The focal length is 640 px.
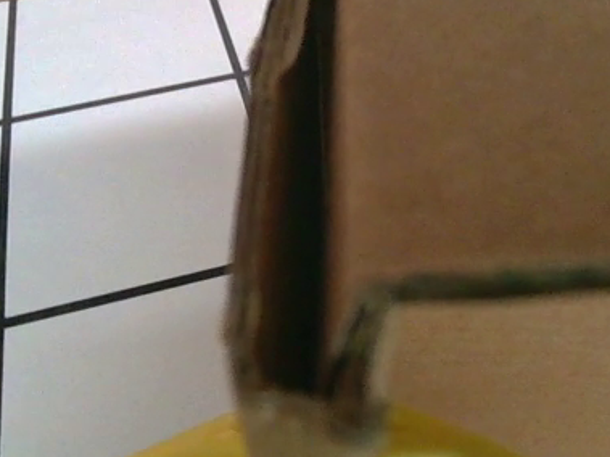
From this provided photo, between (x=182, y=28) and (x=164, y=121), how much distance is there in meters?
0.066

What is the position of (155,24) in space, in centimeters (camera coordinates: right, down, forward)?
(-7.3, -9.9, 30.3)

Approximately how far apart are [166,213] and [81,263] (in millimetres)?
34

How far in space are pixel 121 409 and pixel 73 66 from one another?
168mm

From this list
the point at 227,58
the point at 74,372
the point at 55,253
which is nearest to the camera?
the point at 74,372

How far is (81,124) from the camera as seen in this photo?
259 mm

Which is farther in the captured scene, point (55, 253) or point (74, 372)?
point (55, 253)

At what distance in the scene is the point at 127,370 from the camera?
0.628ft

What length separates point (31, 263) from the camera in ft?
0.711

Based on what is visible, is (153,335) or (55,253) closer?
(153,335)

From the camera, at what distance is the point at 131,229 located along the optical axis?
0.738 feet

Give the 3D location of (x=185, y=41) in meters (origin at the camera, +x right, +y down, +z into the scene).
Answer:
(-0.056, -0.088, 0.294)

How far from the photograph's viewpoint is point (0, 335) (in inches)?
7.87

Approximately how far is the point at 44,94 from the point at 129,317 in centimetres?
12.5

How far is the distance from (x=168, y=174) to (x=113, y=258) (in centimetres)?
4.1

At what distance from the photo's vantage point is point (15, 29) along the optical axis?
0.996 feet

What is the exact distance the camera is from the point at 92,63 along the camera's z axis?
0.285m

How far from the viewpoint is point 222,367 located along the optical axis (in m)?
0.191

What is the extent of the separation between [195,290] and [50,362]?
4.9cm

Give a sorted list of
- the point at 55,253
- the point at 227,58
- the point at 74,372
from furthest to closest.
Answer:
1. the point at 227,58
2. the point at 55,253
3. the point at 74,372

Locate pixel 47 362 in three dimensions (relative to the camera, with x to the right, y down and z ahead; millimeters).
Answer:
(-78, 41, 194)

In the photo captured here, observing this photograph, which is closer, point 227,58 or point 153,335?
point 153,335

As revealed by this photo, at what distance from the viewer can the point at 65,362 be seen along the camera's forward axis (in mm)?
193
